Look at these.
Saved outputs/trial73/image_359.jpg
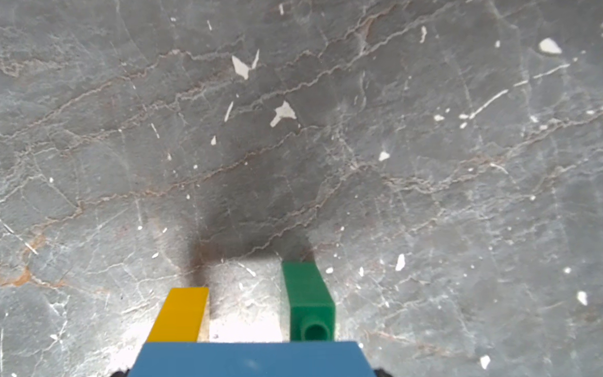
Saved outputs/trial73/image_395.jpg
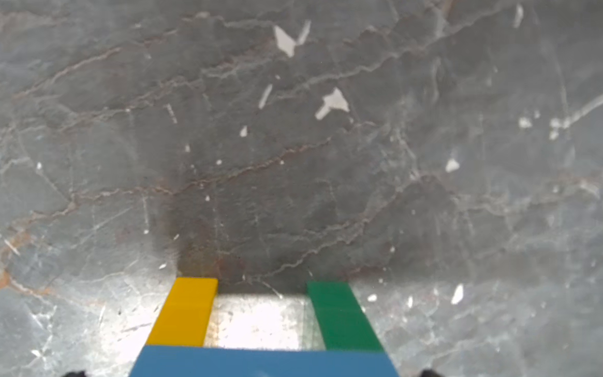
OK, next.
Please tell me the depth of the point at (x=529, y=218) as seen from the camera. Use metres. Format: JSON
{"result_m": 0.135}
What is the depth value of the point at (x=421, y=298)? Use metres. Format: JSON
{"result_m": 0.135}
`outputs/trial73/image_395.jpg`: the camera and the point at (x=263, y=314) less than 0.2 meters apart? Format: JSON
{"result": true}
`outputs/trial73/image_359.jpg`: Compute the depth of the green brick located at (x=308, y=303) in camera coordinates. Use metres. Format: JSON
{"result_m": 0.119}
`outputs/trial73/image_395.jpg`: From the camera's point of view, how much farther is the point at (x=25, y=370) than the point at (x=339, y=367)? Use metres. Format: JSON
{"result_m": 0.036}
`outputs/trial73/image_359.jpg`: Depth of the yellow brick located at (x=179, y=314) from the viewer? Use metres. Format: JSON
{"result_m": 0.115}
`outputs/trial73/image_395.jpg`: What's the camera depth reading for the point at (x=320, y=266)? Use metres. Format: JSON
{"result_m": 0.128}
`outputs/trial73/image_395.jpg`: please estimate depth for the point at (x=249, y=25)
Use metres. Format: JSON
{"result_m": 0.110}
